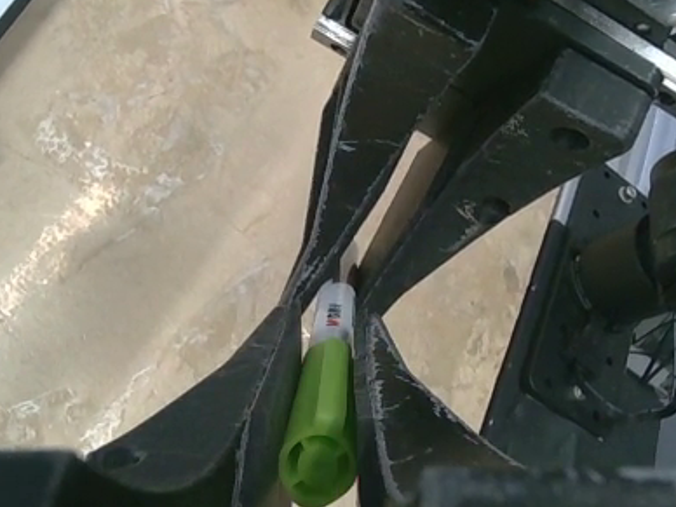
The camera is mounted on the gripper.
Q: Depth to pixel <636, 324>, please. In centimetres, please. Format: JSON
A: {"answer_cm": 44.7}
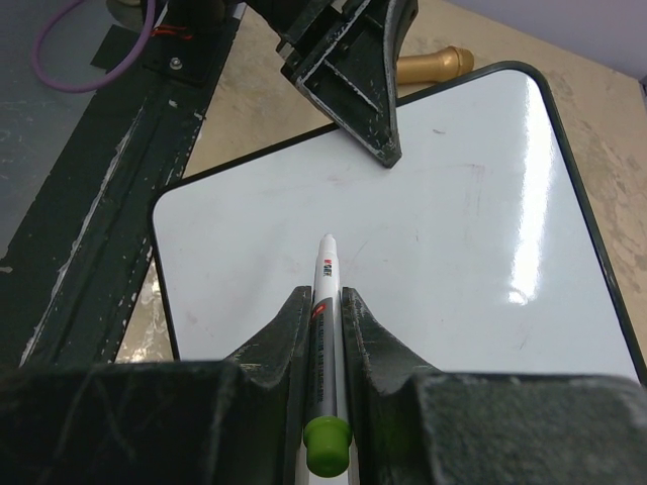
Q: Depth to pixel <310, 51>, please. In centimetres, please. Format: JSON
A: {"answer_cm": 24.7}
